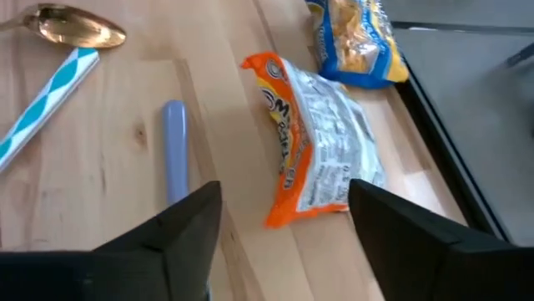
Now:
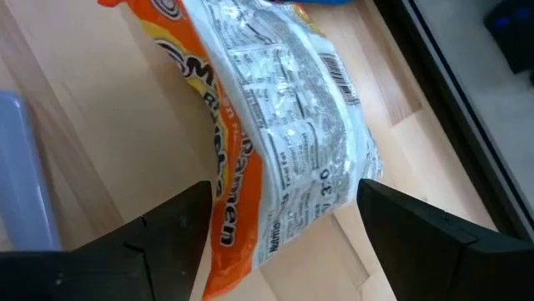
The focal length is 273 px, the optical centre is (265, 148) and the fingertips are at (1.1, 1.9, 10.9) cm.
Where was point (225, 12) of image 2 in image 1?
[302, 78]
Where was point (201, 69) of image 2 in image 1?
[282, 107]
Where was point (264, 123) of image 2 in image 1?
[317, 128]
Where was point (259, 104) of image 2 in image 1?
[316, 119]
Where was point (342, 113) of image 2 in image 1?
[361, 140]
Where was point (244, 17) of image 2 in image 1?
[311, 82]
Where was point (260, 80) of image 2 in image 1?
[317, 109]
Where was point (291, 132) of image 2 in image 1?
[330, 137]
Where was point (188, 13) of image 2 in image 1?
[286, 74]
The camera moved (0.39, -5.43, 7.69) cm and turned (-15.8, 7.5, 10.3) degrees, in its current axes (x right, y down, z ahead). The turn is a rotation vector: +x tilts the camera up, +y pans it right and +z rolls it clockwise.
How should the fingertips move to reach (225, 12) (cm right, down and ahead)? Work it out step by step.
Match in image 1: (302, 78)
Lens distortion: small
Corrected for the turn = (302, 78) rotated by (15.8, -7.5, -10.3) degrees = (246, -13)
Disparity in y = -13 - 12 = -25 px
Pixels from centre = -13 - 148 = -161 px
Depth = (focal length * move down - pixels from centre * move ahead) / disparity = (273 * (-5.43) - (-161) * 7.69) / (-25) = (-1482.39 - (-1238.09)) / (-25) = -244.3 / (-25) = 9.8 cm
Right of the camera = (x - centre x) * depth / focal length = (225 - 265) * 9.8 / 273 = -1.4 cm
Down from the camera = (y - centre y) * depth / focal length = (12 - 148) * 9.8 / 273 = -4.9 cm
Offset = (right, down, depth) - fingertips = (-1.4, -4.9, 9.8) - (1.1, 1.9, 10.9) = (-2.5, -6.8, -1.1) cm
Between the fingers? no
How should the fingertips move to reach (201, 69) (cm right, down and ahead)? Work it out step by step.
Match in image 1: (282, 107)
Lens distortion: small
Corrected for the turn = (282, 107) rotated by (15.8, -7.5, -10.3) degrees = (231, 25)
Disparity in y = 25 - 69 = -44 px
Pixels from centre = 25 - 148 = -123 px
Depth = (focal length * move down - pixels from centre * move ahead) / disparity = (273 * (-5.43) - (-123) * 7.69) / (-44) = (-1482.39 - (-945.87)) / (-44) = -536.52 / (-44) = 12.2 cm
Right of the camera = (x - centre x) * depth / focal length = (201 - 265) * 12.2 / 273 = -2.9 cm
Down from the camera = (y - centre y) * depth / focal length = (69 - 148) * 12.2 / 273 = -3.5 cm
Offset = (right, down, depth) - fingertips = (-2.9, -3.5, 12.2) - (1.1, 1.9, 10.9) = (-4.0, -5.4, 1.3) cm
Between the fingers? no
